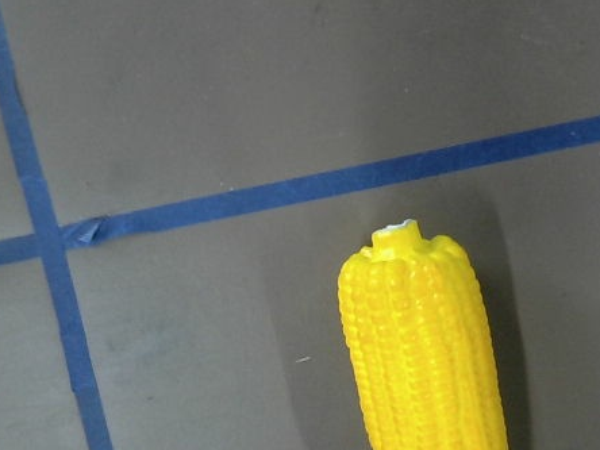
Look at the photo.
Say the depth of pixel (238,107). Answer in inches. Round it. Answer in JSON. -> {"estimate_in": 10}
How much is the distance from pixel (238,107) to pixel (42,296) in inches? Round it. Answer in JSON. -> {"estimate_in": 4}
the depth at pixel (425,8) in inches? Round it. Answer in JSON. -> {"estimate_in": 9}
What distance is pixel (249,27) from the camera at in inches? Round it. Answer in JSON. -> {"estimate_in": 9}
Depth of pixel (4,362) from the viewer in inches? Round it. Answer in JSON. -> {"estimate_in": 10}
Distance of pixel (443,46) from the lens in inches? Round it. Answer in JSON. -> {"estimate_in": 9}
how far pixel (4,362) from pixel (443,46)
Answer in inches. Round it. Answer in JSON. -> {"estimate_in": 9}
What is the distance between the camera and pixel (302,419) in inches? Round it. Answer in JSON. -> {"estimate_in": 10}
